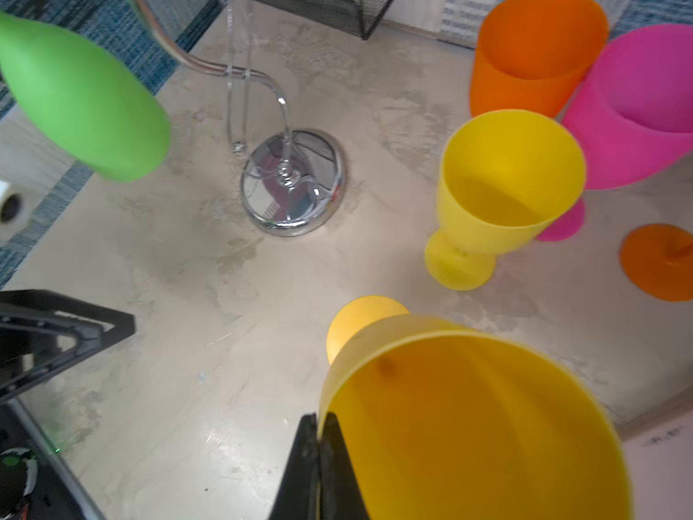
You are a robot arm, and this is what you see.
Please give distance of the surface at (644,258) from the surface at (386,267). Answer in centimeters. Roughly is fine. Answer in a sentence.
The straight-line distance between the surface at (644,258) and the surface at (386,267) is 26 centimeters.
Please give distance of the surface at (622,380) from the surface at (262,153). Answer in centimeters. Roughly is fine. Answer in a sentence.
The straight-line distance between the surface at (622,380) and the surface at (262,153) is 47 centimeters.
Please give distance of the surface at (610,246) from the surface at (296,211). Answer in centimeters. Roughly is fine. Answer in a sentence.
The straight-line distance between the surface at (610,246) and the surface at (296,211) is 35 centimeters.
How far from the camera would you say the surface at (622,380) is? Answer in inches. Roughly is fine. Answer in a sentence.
The camera is separated from the surface at (622,380) by 13 inches.
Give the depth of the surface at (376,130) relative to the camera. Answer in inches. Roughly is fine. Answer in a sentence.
The estimated depth of the surface at (376,130) from the camera is 17 inches.
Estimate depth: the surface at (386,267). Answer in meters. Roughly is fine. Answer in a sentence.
The distance between the lens and the surface at (386,267) is 0.38 meters.
